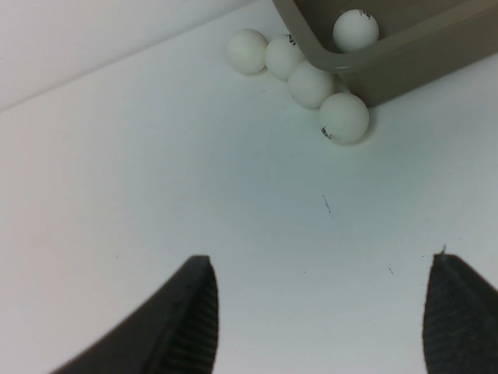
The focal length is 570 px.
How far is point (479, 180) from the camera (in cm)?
41.0
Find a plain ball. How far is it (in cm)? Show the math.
Location: (247, 44)
Opposite edges: (243, 73), (249, 29)
Size in the image = sqrt((249 - 243)**2 + (73 - 29)**2) = 44 px
Real size ~ 3.9 cm
Depth = focal length * real size / size in the image = 570 * 3.9 / 44 = 50.5 cm
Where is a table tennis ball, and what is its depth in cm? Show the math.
Location: (354, 28)
Opposite edges: (334, 38), (376, 21)
Size in the image = sqrt((376 - 334)**2 + (38 - 21)**2) = 45 px
Real size ~ 3.7 cm
Depth = focal length * real size / size in the image = 570 * 3.7 / 45 = 46.9 cm
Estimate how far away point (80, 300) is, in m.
0.415
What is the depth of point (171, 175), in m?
0.468
